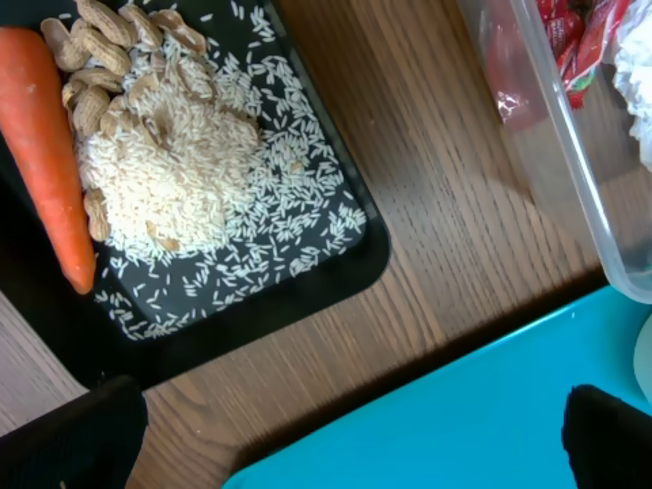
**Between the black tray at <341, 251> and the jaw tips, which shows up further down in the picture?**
the jaw tips

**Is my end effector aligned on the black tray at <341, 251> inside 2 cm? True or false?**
false

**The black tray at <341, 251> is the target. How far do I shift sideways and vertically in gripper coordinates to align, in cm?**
left 0.8 cm, down 4.5 cm

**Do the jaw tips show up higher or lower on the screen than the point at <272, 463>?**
higher

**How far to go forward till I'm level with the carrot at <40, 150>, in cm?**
approximately 13.9 cm

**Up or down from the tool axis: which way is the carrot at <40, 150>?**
up

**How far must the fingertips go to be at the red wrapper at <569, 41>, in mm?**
approximately 200 mm

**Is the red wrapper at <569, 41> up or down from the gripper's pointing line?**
up

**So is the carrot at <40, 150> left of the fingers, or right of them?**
left

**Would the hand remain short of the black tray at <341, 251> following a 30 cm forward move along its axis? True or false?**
false

